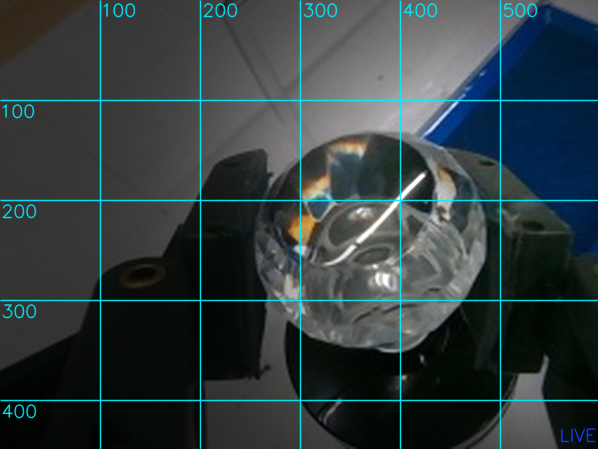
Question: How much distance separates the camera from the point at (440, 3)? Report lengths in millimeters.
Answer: Around 256 mm.

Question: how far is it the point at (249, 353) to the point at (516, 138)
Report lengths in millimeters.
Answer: Around 149 mm.

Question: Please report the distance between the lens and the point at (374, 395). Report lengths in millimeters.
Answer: Around 96 mm.

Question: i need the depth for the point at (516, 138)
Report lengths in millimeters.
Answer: Around 192 mm.

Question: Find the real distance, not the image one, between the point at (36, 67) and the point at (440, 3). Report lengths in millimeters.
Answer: Around 218 mm.

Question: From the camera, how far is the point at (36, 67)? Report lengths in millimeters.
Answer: Around 287 mm.

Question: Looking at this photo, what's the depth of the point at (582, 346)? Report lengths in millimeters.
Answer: Around 71 mm.

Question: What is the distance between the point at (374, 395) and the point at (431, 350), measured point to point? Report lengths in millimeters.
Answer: Around 14 mm.

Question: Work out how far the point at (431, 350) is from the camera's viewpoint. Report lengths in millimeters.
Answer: Around 96 mm.

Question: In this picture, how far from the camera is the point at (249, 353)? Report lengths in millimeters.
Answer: Around 89 mm.

